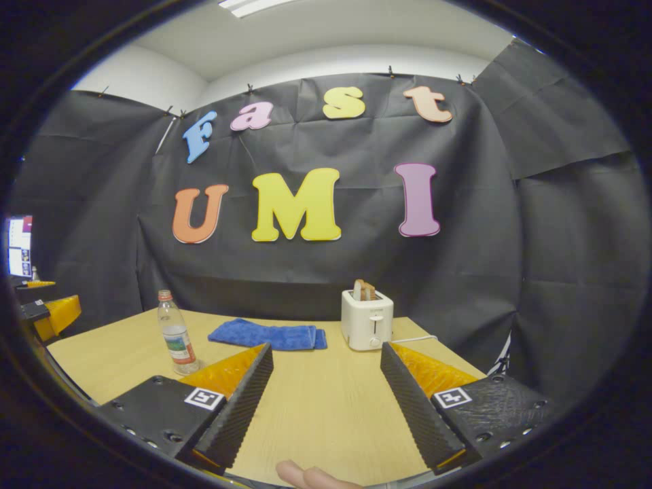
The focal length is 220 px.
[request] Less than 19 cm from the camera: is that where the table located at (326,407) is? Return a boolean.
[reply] false
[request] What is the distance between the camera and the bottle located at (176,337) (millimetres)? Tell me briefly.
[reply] The depth of the bottle located at (176,337) is 356 mm.
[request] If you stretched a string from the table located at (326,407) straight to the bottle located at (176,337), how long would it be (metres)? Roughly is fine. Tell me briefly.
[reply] The distance from the table located at (326,407) to the bottle located at (176,337) is 0.35 m.
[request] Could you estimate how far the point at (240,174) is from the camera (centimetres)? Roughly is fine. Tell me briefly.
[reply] In camera coordinates, the point at (240,174) has a depth of 92 cm.
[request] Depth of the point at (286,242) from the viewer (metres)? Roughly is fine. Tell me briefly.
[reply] The distance from the camera to the point at (286,242) is 0.87 m.
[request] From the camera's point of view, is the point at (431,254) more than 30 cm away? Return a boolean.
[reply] true
